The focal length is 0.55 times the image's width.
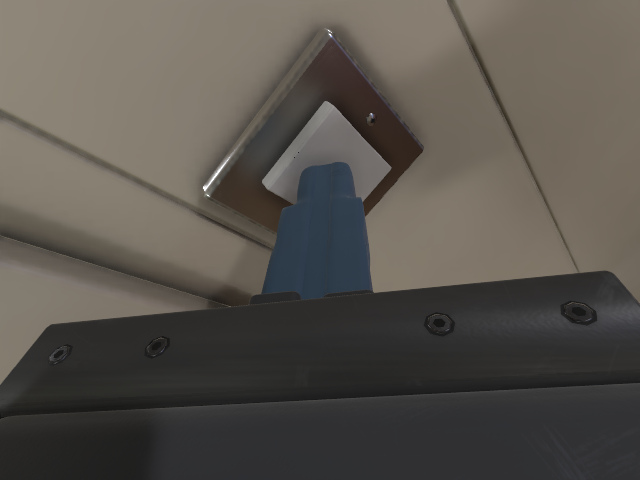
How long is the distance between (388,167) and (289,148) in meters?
0.06

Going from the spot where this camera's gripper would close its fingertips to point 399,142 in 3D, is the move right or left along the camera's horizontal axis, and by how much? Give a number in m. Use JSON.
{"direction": "right", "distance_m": 0.037}

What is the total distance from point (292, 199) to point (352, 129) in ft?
0.13

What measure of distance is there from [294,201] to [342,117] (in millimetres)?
43

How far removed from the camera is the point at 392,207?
225 mm

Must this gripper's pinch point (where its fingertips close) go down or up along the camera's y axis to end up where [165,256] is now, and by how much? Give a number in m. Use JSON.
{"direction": "down", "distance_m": 0.031}

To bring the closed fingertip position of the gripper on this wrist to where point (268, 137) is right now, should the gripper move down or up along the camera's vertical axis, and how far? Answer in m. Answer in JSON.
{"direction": "up", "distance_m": 0.020}

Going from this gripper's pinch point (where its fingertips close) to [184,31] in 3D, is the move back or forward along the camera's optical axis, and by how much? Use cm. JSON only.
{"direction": "back", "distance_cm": 2.4}

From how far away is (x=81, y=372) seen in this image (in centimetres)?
6.5

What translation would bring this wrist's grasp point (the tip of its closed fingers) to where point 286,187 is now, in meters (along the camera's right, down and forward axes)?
(-0.019, 0.000, 0.008)

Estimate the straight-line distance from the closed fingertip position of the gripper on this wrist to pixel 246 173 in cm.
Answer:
3.7

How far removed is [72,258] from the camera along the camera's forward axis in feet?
0.50

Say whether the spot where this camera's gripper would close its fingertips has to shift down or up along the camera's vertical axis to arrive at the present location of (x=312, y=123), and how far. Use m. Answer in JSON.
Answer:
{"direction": "up", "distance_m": 0.025}

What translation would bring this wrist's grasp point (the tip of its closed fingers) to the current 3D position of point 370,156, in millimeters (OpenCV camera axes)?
(21, -18, 24)

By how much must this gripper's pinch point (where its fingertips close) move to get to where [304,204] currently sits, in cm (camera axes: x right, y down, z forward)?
(-0.9, 1.1, -3.0)

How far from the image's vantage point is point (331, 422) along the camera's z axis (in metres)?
0.05

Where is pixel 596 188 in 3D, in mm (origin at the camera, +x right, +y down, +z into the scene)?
(255, -47, 332)

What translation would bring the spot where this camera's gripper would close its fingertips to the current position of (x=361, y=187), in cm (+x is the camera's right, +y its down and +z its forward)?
(1.7, -0.4, 3.4)

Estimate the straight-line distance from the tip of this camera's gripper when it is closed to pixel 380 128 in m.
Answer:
0.05

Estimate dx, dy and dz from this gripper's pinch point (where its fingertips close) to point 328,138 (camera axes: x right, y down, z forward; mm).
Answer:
(0, -20, 3)
